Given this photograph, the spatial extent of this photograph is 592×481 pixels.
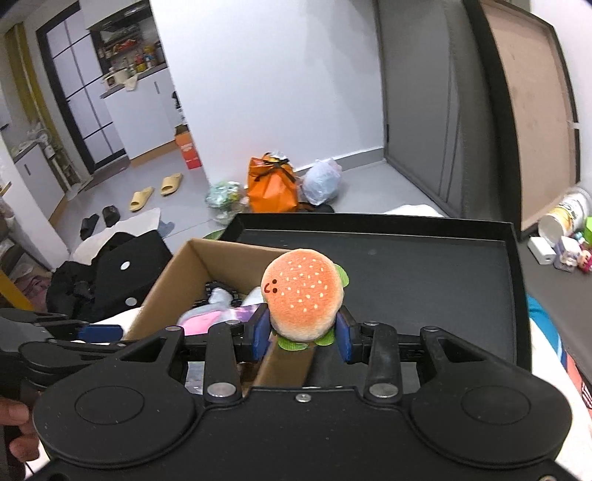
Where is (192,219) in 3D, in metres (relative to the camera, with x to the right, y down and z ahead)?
(-0.555, -0.119, 1.306)

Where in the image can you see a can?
(565, 217)

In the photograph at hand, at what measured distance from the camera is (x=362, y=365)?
0.856 feet

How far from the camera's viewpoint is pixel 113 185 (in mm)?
1923

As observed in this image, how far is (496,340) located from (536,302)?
0.283ft

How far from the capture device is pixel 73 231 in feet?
5.050

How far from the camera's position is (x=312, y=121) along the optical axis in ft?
3.894

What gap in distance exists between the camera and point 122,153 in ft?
7.671

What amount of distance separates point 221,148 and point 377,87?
79.5 centimetres

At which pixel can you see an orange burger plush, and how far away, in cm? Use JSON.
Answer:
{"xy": [301, 296], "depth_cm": 13.1}

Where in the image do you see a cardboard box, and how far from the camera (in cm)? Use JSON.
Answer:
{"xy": [192, 255], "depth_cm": 30.9}

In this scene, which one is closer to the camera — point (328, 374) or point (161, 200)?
point (328, 374)

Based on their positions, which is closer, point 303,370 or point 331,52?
point 303,370

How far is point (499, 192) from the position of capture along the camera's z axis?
383 millimetres

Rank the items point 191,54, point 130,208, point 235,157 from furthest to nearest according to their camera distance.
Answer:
1. point 130,208
2. point 235,157
3. point 191,54

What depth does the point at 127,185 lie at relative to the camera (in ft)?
6.002

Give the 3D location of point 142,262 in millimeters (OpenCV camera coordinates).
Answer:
(-528, 61, 796)

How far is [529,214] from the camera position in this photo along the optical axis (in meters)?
0.378

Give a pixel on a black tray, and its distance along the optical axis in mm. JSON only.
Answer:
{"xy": [425, 273], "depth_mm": 311}

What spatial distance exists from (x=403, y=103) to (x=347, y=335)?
1262 millimetres

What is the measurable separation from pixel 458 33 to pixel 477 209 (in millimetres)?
286
